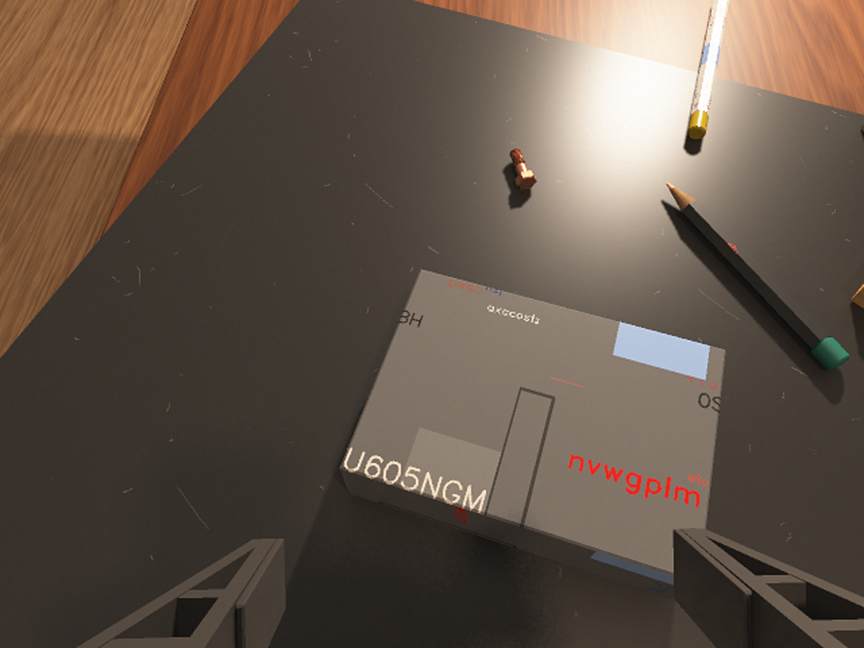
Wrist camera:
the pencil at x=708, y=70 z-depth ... 37.1 centimetres
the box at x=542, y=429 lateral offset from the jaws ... right by 3.2 centimetres
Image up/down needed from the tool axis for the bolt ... up
